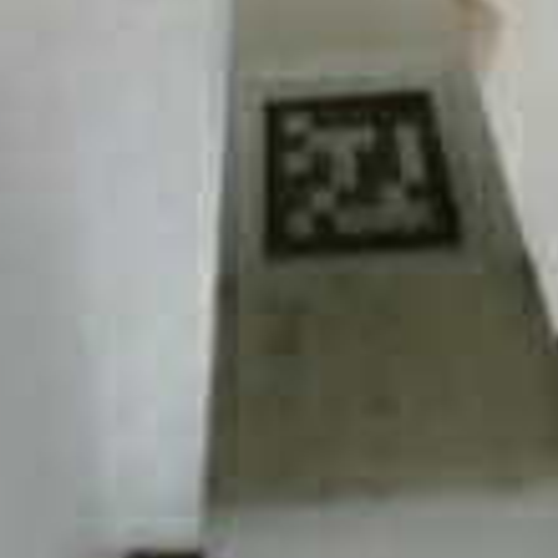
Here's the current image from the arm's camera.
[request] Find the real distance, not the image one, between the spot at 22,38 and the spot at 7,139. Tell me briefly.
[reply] I get 1.2cm.
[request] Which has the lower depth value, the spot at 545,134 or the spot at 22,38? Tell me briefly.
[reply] I'd say the spot at 545,134.
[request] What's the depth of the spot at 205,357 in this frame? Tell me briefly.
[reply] About 16.6cm from the camera.
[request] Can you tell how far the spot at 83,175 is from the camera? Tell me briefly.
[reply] I'd estimate 15.4cm.
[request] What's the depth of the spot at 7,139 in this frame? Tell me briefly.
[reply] It's 15.1cm away.
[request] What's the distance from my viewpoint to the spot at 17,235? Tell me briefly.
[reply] It's roughly 15.7cm from the lens.
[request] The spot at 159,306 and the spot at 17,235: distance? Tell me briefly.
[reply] Somewhere around 2.8cm.
